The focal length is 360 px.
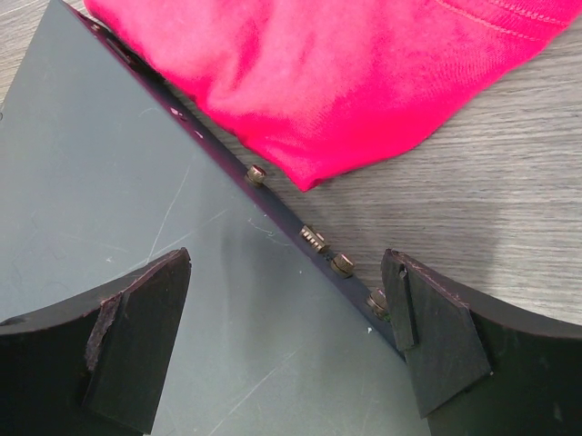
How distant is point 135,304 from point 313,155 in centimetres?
11.7

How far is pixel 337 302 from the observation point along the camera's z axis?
0.497ft

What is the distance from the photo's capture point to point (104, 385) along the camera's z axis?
82mm

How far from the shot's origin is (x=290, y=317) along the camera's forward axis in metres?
0.160

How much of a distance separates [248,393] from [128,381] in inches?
3.35

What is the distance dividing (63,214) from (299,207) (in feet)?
0.519

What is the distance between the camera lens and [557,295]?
0.499ft

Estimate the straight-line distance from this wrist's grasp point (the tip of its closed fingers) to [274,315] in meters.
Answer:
0.031

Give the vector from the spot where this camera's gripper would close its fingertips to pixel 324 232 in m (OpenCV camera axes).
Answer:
(0.020, -0.010, 0.049)

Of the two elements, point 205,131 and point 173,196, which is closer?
point 173,196

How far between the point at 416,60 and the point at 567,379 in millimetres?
151

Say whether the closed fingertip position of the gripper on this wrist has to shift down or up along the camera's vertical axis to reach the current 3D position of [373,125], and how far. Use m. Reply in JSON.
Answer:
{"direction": "up", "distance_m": 0.064}

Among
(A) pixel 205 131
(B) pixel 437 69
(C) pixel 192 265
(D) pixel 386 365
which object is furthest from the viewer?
(A) pixel 205 131

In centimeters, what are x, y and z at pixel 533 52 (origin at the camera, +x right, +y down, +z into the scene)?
(10.3, -7.1, 15.0)

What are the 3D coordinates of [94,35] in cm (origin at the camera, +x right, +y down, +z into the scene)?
(-12.9, -11.9, 23.0)

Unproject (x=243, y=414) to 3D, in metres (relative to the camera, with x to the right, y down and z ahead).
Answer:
(-0.023, 0.093, 0.167)

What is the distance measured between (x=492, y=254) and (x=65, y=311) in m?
0.166

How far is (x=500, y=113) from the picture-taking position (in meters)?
0.165

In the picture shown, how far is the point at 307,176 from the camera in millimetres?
180

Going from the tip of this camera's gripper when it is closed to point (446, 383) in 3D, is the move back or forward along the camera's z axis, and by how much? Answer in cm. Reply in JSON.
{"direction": "back", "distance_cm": 6.0}

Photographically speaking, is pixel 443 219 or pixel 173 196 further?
pixel 173 196

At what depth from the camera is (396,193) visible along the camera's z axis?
183 millimetres

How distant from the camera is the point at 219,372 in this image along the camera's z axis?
0.571 ft

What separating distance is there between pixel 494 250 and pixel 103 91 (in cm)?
24.0

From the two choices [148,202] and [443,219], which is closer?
[443,219]

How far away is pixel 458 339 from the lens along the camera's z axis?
0.271 feet

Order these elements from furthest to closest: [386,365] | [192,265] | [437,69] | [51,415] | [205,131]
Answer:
1. [205,131]
2. [192,265]
3. [437,69]
4. [386,365]
5. [51,415]
